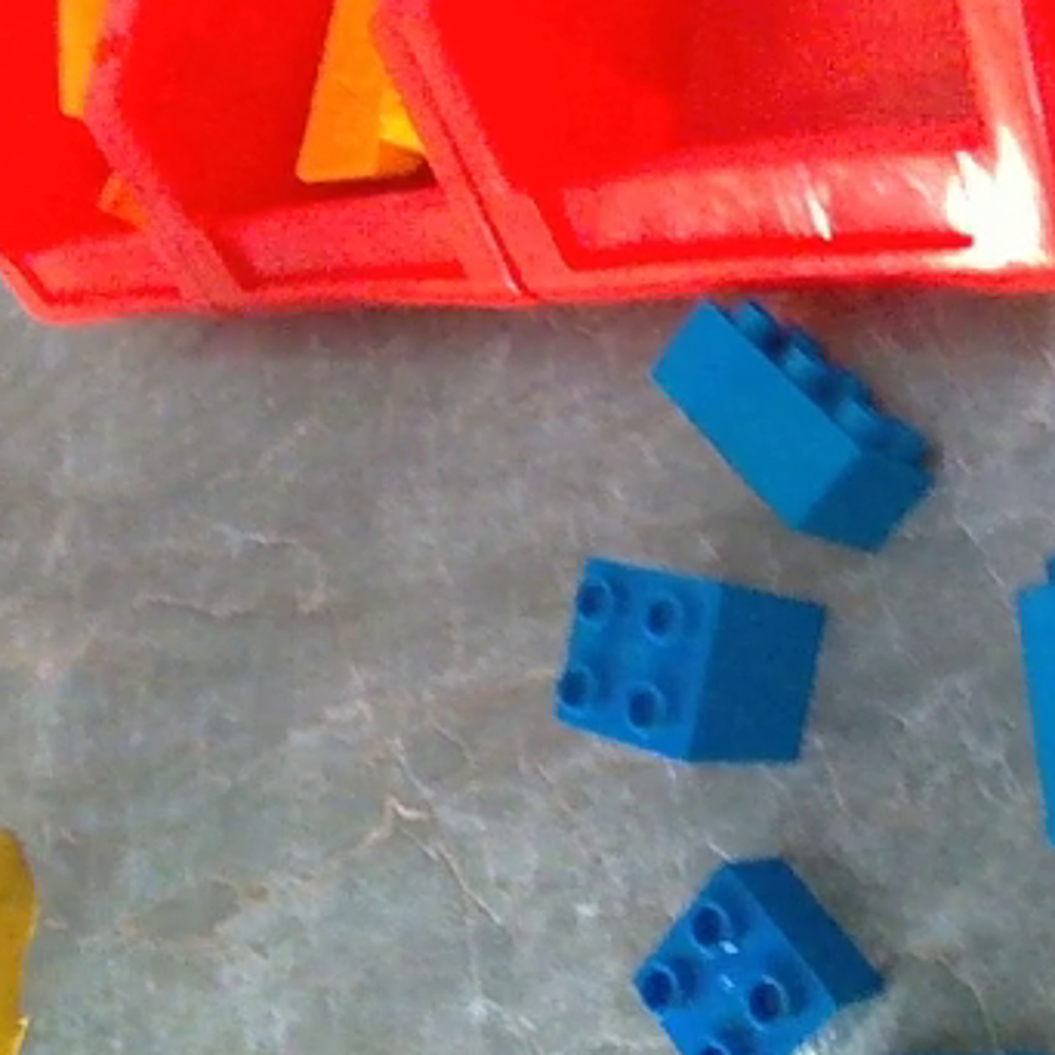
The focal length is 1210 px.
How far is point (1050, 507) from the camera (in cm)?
21.5
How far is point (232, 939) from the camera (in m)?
0.330
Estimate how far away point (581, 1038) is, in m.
0.253
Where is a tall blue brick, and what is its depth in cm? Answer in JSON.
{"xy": [754, 973], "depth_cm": 20.7}
